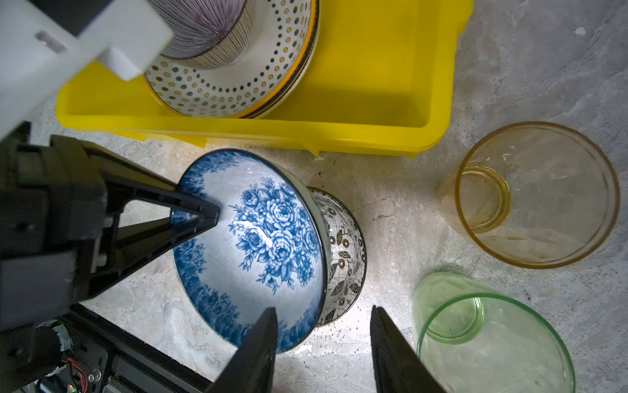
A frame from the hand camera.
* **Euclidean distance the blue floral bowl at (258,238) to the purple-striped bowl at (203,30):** 0.19 meters
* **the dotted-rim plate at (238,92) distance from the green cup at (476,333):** 0.33 meters
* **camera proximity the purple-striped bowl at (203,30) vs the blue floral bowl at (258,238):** the blue floral bowl
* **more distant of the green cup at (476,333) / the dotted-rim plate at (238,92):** the dotted-rim plate
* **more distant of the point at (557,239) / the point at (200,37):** the point at (200,37)
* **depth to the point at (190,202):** 0.15 meters
